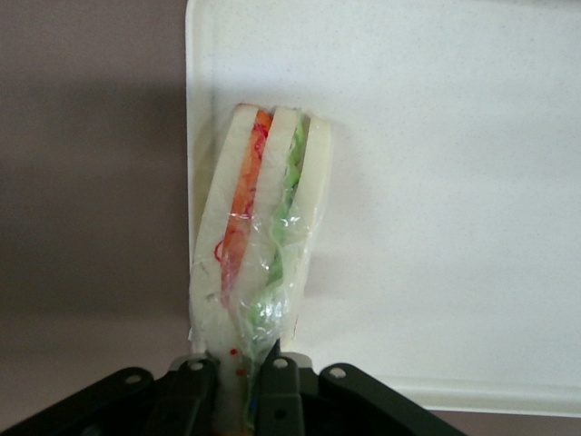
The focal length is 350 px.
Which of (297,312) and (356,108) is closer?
(297,312)

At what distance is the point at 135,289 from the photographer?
0.23m

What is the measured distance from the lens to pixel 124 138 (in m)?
0.19

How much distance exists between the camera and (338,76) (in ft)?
0.59

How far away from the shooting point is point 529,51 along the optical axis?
178mm

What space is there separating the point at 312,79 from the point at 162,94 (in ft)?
0.26

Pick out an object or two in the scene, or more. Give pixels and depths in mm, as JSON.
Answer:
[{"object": "wrapped sandwich", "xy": [259, 242], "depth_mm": 132}]

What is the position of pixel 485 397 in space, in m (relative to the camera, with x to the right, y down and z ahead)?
(0.147, 0.134, 0.268)

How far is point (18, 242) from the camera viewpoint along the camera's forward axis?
0.706ft

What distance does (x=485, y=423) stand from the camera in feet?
0.93

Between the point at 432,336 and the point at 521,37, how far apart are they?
0.615 ft

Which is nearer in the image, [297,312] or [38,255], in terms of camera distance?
[297,312]

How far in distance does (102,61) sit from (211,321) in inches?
5.74

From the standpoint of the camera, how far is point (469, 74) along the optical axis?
18.2 centimetres

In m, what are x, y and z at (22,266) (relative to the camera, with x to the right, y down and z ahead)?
(-0.172, 0.028, 0.222)

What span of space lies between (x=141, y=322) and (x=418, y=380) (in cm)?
20.5

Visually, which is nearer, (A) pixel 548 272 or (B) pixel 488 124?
(B) pixel 488 124

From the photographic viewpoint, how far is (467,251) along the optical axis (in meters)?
0.22
